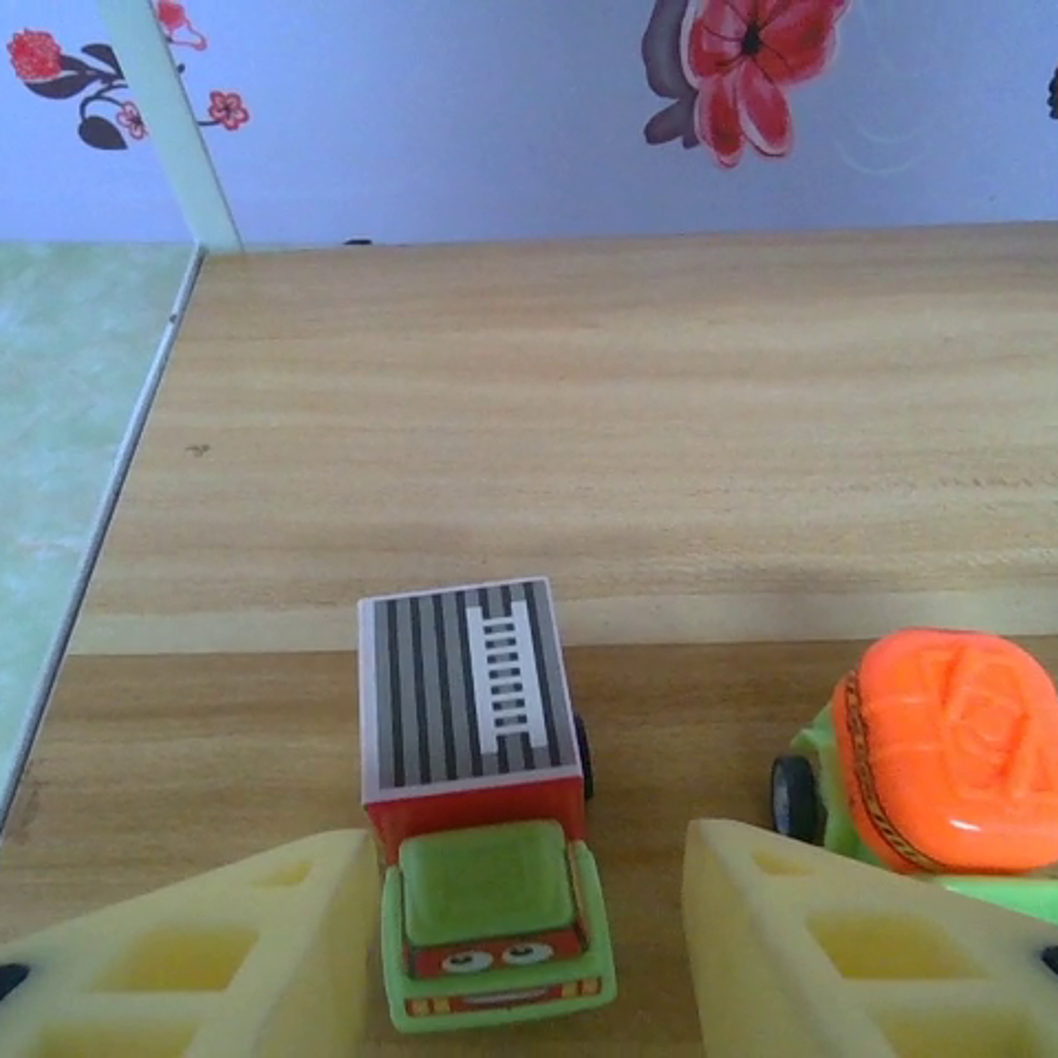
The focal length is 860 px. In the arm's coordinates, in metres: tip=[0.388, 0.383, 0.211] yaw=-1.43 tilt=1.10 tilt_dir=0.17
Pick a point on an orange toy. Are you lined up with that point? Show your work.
Orange toy: pixel (962, 770)
Spot straight below the gripper: (535, 885)
Offset right in the picture: about 0.050 m
Offset up in the picture: about 0.009 m
Picture right, in the arm's axes = (cos(yaw), sin(yaw)) = (cos(-1.43), sin(-1.43)) = (0.140, -0.990)
Picture up, in the arm's axes = (-sin(yaw), cos(yaw)) = (0.990, 0.140)
Move = offset right * picture right + offset up * picture up = 0.050 * (0.140, -0.990) + 0.009 * (0.990, 0.140) = (0.016, -0.048) m
New position = tip + move = (0.388, 0.383) + (0.016, -0.048) = (0.404, 0.335) m
Length of the move = sqrt(0.016^2 + (-0.048)^2) = 0.051 m
Lined up (within 0.02 m)? 0.051 >= 0.02, so no
